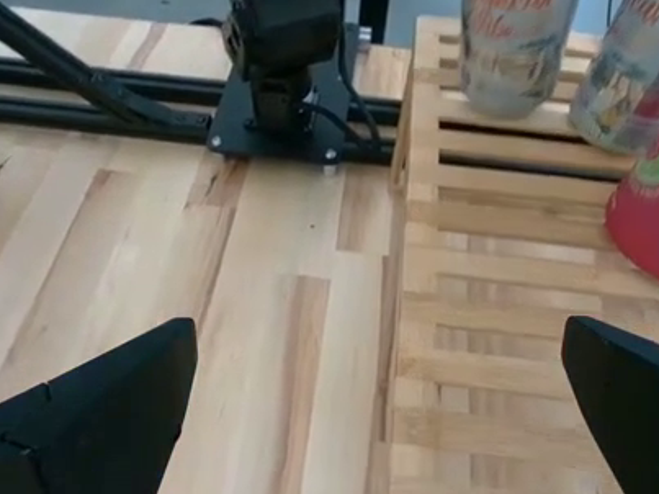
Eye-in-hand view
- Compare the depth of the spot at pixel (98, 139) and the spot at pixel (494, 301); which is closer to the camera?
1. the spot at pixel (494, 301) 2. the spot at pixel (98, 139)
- 1.
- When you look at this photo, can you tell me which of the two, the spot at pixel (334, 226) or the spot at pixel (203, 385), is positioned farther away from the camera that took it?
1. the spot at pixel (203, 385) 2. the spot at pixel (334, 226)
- 2.
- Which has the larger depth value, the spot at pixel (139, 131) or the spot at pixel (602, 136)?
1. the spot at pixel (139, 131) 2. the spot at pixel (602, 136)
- 1.
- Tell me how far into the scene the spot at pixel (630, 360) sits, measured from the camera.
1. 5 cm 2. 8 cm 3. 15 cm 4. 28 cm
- 2.
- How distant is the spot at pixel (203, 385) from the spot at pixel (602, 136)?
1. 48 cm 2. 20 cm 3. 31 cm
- 3.
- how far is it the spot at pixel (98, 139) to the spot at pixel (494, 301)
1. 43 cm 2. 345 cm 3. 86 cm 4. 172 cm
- 1.
